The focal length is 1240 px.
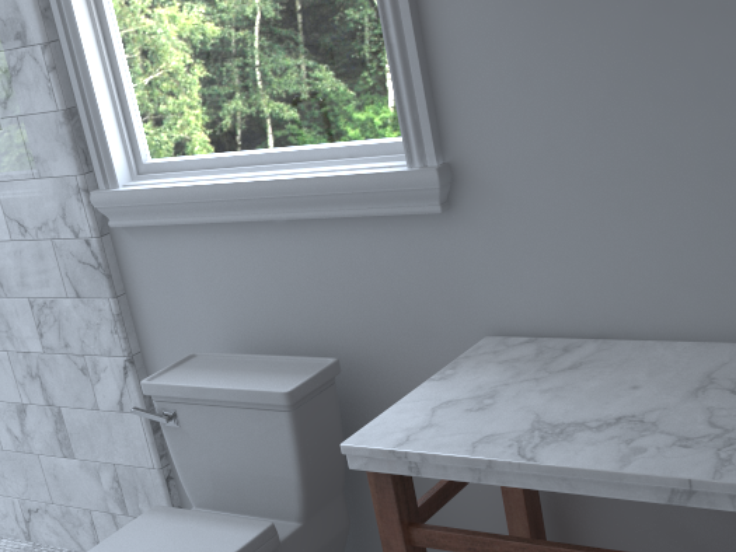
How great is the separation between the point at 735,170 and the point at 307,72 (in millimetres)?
12625

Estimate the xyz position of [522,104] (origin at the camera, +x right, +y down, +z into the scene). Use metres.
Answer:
(0.29, -0.32, 2.38)

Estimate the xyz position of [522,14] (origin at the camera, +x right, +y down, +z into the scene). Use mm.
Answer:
(282, -477, 2326)

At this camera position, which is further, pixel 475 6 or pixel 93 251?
pixel 93 251

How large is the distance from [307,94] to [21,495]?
31.8 feet

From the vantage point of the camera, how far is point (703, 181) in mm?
2233

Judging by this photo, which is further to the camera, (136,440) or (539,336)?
(136,440)

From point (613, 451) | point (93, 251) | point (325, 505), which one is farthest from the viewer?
point (93, 251)

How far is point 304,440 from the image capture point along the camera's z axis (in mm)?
2662

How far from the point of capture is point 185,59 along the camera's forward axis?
1475 cm

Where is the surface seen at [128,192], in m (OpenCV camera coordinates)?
(-0.58, -0.20, 2.99)

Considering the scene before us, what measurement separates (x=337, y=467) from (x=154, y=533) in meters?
0.43

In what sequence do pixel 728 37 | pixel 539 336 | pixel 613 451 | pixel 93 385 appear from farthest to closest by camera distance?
pixel 93 385
pixel 539 336
pixel 728 37
pixel 613 451

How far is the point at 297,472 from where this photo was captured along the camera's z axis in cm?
267

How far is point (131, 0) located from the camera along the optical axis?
14.8m

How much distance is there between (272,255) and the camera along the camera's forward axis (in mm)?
2860

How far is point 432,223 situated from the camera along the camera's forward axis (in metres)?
2.58

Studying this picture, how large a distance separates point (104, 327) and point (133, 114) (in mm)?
2778

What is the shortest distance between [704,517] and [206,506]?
1125 mm

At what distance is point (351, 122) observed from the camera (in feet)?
47.8

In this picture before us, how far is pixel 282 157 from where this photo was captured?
2801 mm

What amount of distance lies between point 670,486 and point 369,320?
1060 mm

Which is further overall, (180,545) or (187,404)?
(187,404)
